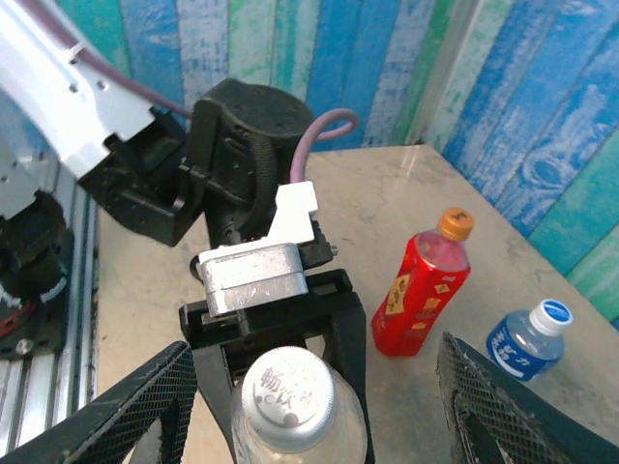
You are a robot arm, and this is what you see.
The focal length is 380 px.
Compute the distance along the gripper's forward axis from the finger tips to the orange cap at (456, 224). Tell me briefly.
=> Close to 242 millimetres.
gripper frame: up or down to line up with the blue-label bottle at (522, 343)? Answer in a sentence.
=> Go down.
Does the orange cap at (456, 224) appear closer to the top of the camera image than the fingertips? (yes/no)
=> Yes.
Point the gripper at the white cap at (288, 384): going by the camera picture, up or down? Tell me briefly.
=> In the picture, down.
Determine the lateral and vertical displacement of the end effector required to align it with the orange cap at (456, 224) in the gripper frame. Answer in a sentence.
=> Move the gripper 130 millimetres right and 84 millimetres down.
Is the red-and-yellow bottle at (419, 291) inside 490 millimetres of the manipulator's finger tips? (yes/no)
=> Yes
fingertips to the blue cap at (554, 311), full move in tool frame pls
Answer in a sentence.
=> The hand-frame displacement from the fingertips to the blue cap at (554, 311) is 233 millimetres right, 166 millimetres down and 219 millimetres forward.
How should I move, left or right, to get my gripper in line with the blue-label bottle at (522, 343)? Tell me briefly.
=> Hmm, right.
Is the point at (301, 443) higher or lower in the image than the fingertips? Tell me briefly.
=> The point at (301, 443) is lower in the image.
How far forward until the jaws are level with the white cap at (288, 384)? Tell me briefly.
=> Something like 13 millimetres.
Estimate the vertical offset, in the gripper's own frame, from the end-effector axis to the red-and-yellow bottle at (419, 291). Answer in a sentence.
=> It's 166 millimetres down.
